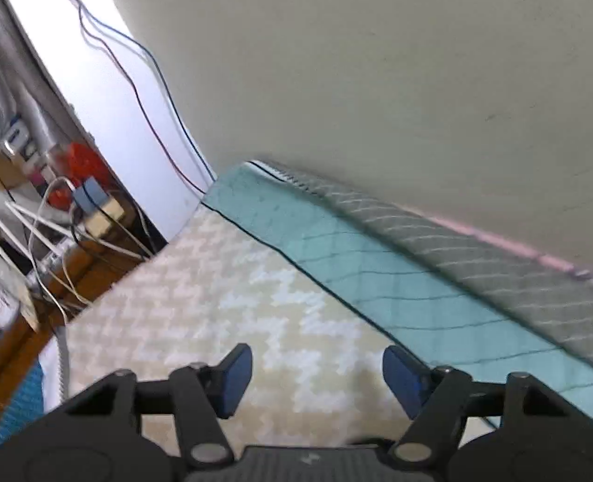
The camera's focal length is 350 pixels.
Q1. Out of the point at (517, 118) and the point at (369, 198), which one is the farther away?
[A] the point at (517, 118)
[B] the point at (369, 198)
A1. [B]

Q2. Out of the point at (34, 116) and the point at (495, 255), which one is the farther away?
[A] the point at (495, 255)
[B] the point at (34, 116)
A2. [B]

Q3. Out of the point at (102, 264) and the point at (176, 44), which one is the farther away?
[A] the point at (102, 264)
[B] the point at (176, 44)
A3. [A]

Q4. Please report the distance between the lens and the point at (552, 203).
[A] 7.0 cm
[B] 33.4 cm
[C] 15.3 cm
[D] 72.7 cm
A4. [C]

